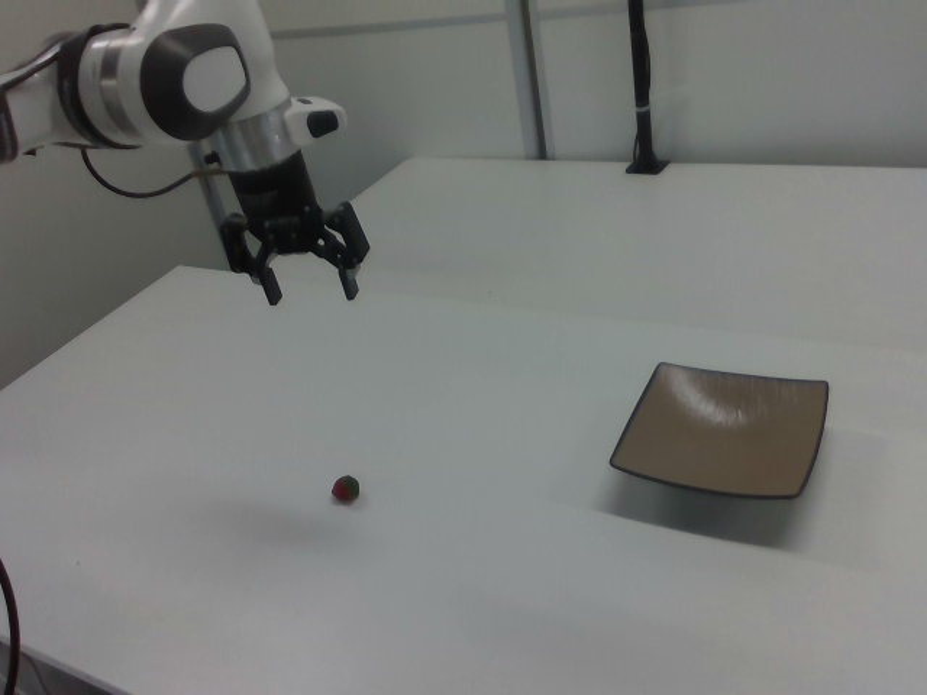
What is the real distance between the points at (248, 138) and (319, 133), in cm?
7.4
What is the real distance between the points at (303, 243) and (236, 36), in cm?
21.4
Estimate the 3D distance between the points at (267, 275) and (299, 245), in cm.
6.6
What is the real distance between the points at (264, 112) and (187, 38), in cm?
10.8
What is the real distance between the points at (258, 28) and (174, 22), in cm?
8.7
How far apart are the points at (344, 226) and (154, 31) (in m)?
0.253
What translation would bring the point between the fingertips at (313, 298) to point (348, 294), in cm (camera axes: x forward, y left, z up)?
-2.6, -4.1, 0.3
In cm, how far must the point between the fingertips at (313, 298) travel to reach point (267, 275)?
5.5
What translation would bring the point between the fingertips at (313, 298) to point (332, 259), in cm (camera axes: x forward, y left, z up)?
-5.0, -2.8, 3.8
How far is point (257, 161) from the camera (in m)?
0.826
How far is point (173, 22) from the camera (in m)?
0.722
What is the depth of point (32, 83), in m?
0.730
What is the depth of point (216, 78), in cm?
73.3
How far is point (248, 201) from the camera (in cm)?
86.1
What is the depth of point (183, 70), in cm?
70.6
